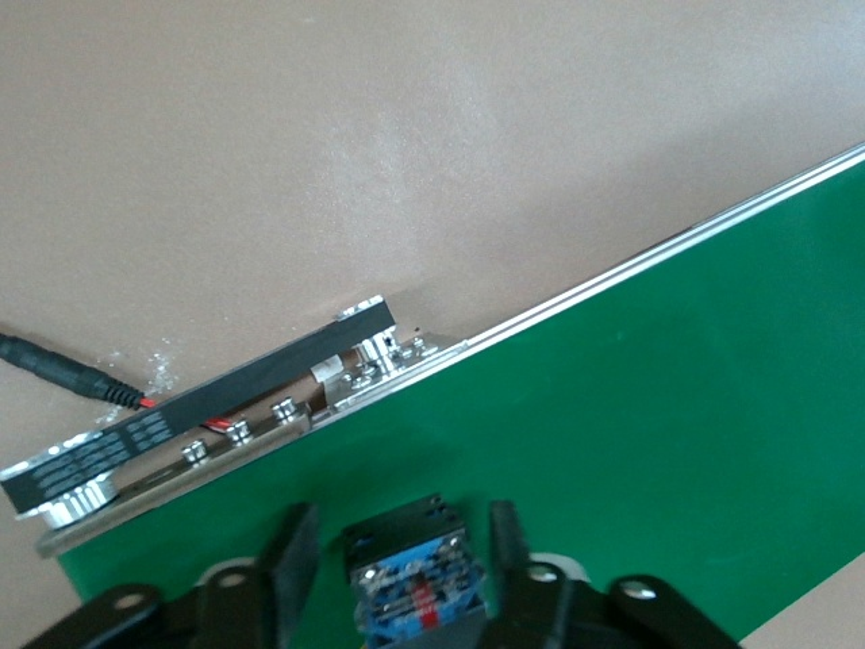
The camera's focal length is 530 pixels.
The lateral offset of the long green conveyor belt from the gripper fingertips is 3.7in to the right.
